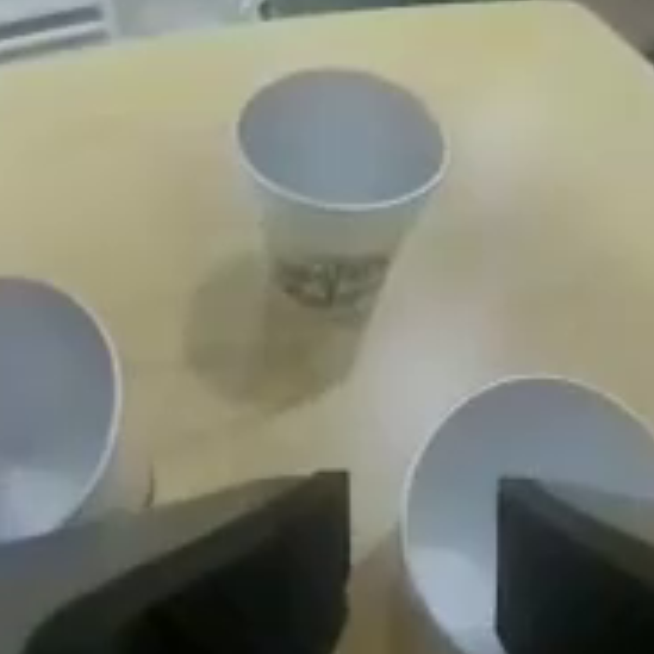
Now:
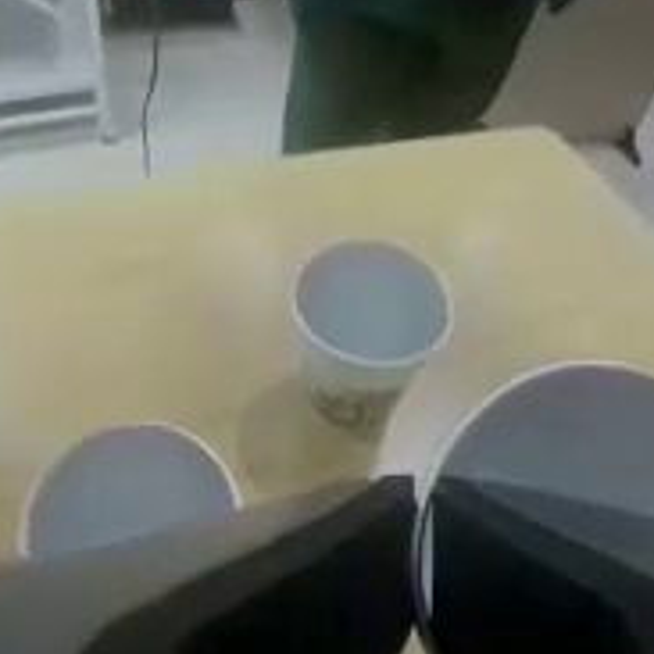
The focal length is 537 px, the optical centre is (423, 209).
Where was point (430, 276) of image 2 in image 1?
[423, 113]
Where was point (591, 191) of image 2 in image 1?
[627, 64]
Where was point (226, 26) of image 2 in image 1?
out of view
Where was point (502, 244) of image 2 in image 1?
[520, 116]
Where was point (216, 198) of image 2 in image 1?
[189, 64]
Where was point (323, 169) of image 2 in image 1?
[314, 34]
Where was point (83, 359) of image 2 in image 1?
[25, 236]
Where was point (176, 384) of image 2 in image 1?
[126, 262]
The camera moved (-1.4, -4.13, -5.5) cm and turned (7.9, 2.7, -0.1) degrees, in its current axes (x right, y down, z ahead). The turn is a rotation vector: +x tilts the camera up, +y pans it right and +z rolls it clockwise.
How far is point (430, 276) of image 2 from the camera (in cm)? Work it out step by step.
Match in image 1: (423, 113)
Lens distortion: small
Corrected for the turn = (423, 113) rotated by (-7.9, -2.7, 0.1) degrees = (398, 188)
Disparity in y = 188 - 276 = -88 px
Pixels from centre = 188 - 209 = -21 px
Depth = (focal length * move down - pixels from centre * move ahead) / disparity = (537 * (-4.13) - (-21) * (-5.5)) / (-88) = (-2217.81 - 115.5) / (-88) = -2333.31 / (-88) = 26.5 cm
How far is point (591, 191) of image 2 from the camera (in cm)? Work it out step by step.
Match in image 1: (627, 64)
Lens distortion: too large to triangulate
Depth ≈ 51.6 cm
